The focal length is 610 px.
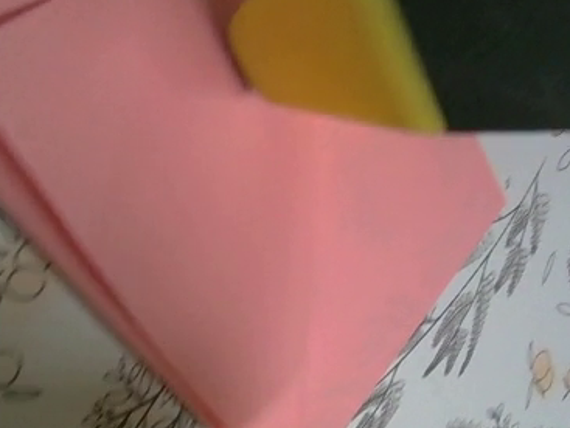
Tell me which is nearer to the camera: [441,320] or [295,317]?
[295,317]

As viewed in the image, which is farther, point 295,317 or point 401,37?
point 295,317

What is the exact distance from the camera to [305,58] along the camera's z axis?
95 millimetres

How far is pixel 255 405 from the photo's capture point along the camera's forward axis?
0.115m

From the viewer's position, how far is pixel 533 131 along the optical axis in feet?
0.274

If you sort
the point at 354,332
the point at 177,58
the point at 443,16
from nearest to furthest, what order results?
1. the point at 443,16
2. the point at 177,58
3. the point at 354,332

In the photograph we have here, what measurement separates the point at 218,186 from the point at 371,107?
3.3cm

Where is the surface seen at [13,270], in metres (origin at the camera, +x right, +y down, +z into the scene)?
(-0.039, 0.008, 0.091)

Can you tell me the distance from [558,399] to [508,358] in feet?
0.108

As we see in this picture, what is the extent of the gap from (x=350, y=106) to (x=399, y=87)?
0.011 m

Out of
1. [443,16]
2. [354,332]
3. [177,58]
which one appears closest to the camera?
[443,16]

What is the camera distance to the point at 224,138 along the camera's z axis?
111 millimetres

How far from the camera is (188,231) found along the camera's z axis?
107mm

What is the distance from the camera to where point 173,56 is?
106mm

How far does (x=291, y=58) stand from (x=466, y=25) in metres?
0.030

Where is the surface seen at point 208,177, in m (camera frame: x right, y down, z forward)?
(-0.013, -0.006, 0.109)

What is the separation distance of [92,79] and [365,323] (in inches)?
2.88

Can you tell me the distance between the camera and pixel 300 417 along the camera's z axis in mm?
121

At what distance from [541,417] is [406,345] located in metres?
0.068

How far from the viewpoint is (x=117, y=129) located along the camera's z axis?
3.94 inches

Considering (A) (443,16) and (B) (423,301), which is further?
(B) (423,301)

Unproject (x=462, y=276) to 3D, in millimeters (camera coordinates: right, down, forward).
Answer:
(45, 16, 151)

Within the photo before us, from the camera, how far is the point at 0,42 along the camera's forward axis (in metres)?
0.091
